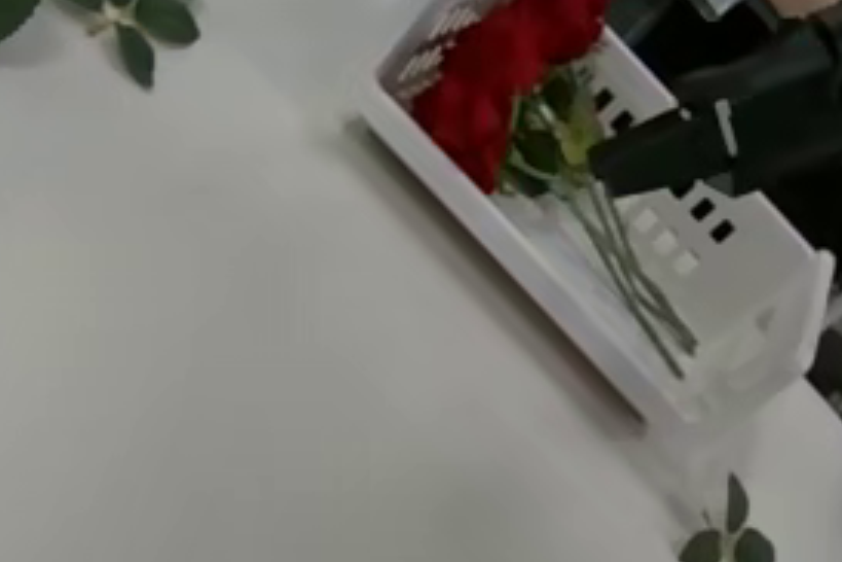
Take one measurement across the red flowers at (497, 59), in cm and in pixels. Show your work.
Physical span: about 7.4 cm
Edge pixels: (457, 31), (538, 88)
Span in the image = sqrt((538 - 457)^2 + (88 - 31)^2) = 99 px
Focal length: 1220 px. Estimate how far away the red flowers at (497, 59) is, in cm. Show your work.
Distance = focal length * physical span / span in the image = 1220 * 7.4 / 99 = 91.2 cm
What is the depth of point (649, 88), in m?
0.995
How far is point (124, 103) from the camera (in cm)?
68.6
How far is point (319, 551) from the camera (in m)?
0.573
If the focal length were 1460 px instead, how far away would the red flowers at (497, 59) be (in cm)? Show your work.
Distance = focal length * physical span / span in the image = 1460 * 7.4 / 99 = 109.1 cm
